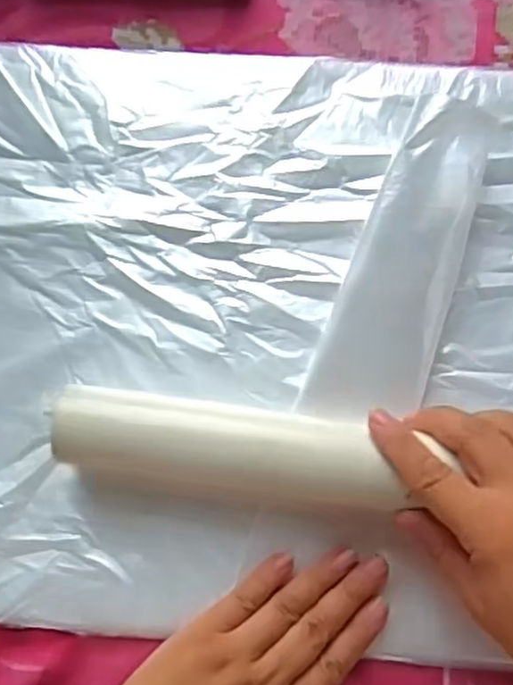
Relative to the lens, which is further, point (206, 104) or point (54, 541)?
point (206, 104)

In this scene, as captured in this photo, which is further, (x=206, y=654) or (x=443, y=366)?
(x=443, y=366)

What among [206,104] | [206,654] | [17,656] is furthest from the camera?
[206,104]

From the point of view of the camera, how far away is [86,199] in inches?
14.79

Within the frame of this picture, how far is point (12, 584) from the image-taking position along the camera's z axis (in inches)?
13.28

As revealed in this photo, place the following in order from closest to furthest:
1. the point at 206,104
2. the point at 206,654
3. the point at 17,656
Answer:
the point at 206,654 < the point at 17,656 < the point at 206,104

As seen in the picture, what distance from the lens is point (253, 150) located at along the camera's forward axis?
37.5 cm

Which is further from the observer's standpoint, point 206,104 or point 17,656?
point 206,104

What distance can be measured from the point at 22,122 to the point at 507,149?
10.37 inches

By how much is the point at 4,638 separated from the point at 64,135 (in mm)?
269

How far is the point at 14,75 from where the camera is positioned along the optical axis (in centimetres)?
39.2

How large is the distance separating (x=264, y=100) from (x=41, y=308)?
0.17m

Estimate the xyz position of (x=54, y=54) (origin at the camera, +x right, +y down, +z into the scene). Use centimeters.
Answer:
(-11.3, -16.1, 39.5)

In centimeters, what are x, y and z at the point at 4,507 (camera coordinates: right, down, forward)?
(-13.0, 8.5, 34.7)

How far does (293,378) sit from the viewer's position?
0.35 metres

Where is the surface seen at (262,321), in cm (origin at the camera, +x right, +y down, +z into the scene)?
(0.4, -1.0, 35.8)

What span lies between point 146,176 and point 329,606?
24.4 centimetres

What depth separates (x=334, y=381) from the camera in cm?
34.8

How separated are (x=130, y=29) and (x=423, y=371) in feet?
0.83

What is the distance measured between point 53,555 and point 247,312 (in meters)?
0.16

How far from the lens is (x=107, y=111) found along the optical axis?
383 mm

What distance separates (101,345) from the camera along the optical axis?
0.36 m

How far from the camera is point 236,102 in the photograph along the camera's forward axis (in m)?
0.38
